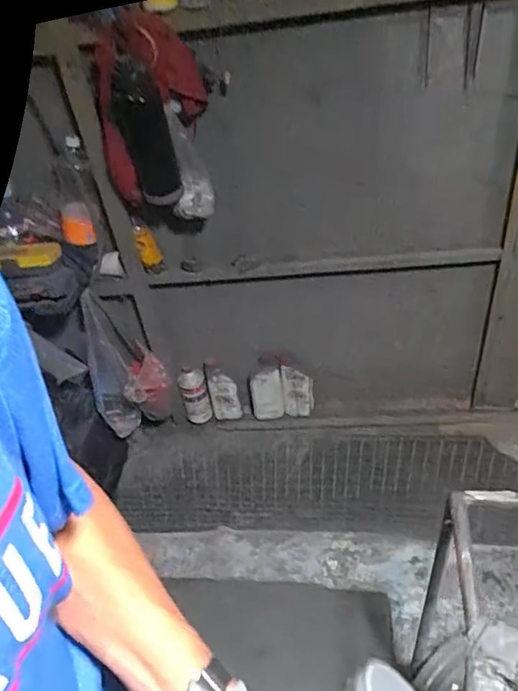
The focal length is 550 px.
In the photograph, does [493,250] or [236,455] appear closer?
[493,250]

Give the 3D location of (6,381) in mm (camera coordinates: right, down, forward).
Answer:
(-124, 18, 268)

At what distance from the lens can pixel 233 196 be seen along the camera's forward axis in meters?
1.382

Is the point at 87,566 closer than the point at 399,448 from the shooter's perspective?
Yes

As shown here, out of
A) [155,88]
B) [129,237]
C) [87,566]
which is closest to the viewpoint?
[87,566]

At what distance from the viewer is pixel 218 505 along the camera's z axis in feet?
4.999

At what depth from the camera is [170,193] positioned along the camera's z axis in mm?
1111

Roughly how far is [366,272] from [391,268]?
63 millimetres

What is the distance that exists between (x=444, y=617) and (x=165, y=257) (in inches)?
42.72

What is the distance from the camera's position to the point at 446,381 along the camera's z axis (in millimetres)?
1589

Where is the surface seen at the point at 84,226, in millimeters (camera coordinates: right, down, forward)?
(-416, -284, 1300)

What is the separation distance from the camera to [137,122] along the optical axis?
1.049 metres

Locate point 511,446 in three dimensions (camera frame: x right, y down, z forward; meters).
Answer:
(0.724, 0.289, 1.562)

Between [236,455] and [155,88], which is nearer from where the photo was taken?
[155,88]

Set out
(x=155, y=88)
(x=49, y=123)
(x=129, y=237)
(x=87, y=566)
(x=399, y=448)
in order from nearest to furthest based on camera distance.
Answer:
(x=87, y=566) → (x=155, y=88) → (x=49, y=123) → (x=129, y=237) → (x=399, y=448)

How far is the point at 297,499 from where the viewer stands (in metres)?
1.509

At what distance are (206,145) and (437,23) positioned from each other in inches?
21.54

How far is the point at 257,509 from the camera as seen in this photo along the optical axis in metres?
1.502

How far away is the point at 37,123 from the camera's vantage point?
1178mm

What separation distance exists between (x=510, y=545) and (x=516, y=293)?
2.068 ft

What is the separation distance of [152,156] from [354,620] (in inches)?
43.65

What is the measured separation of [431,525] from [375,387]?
0.420 metres

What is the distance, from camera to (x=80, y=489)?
33.5 cm
